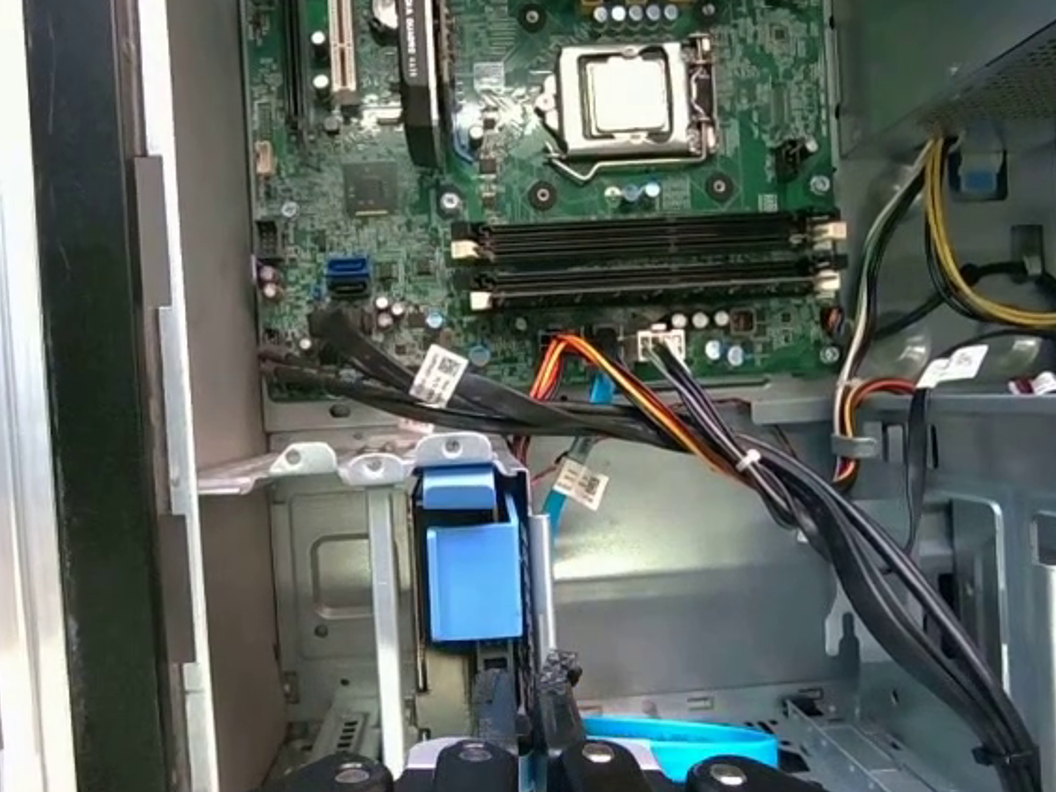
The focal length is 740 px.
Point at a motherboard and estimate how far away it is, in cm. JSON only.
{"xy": [628, 143], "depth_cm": 30.8}
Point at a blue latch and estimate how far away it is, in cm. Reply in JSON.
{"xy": [474, 583], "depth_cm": 17.1}
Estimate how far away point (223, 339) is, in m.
0.254
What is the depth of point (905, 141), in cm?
30.7
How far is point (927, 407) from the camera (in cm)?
25.3
